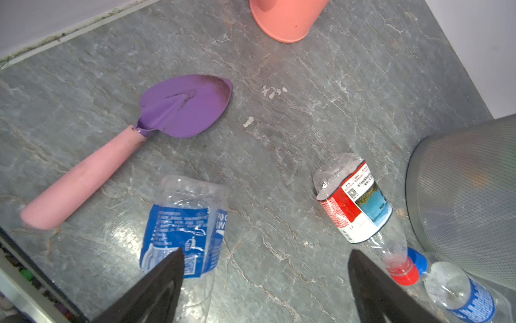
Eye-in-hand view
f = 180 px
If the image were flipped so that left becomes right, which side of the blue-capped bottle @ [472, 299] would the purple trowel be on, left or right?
right
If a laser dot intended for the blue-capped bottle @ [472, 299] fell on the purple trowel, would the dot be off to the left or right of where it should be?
left
